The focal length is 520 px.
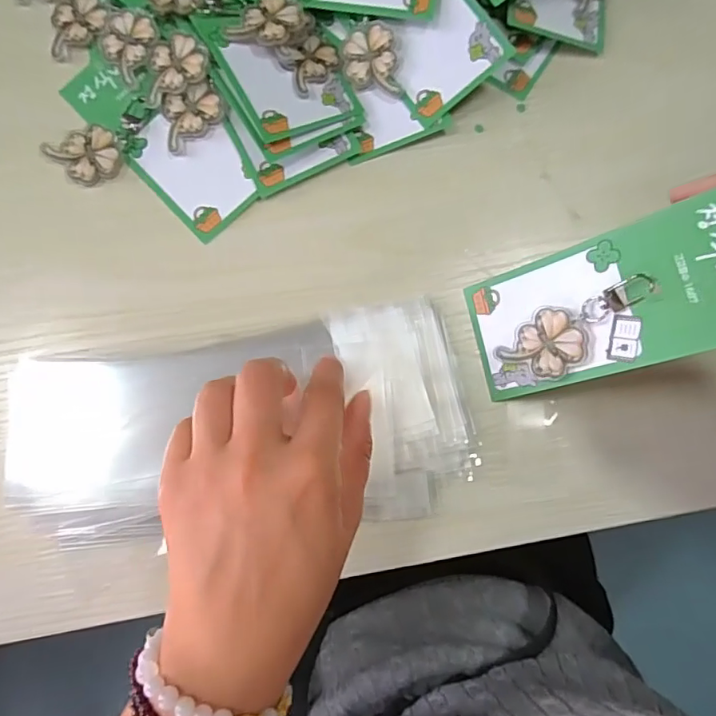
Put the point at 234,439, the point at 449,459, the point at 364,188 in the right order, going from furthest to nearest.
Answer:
the point at 364,188
the point at 449,459
the point at 234,439

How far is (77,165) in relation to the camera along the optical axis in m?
0.291

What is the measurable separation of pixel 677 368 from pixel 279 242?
22.7 cm

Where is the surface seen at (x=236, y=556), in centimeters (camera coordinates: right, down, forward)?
(-4.5, 7.3, 19.0)

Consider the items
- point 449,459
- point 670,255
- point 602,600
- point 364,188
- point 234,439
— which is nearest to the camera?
point 234,439

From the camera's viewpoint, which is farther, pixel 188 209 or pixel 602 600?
pixel 602 600

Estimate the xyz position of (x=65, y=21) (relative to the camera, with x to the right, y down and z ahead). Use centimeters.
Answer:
(-17.3, -19.9, 30.6)

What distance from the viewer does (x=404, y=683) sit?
0.328 metres

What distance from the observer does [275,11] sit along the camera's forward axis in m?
0.294

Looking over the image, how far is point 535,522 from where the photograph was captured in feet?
0.887

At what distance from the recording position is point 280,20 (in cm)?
29.0

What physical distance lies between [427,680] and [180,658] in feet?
0.688

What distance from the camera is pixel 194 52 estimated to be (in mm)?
290

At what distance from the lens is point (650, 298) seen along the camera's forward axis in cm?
23.3

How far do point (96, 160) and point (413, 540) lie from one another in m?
0.273

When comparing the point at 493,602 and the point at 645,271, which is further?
the point at 493,602

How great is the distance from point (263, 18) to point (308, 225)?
0.120 meters

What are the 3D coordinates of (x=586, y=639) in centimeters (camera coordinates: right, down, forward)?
(17.4, 21.4, 39.2)

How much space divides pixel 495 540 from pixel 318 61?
28.4cm

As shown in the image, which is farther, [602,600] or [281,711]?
[602,600]

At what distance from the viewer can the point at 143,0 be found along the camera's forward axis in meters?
0.299

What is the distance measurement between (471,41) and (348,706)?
411 millimetres

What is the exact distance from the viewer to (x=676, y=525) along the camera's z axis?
0.856m
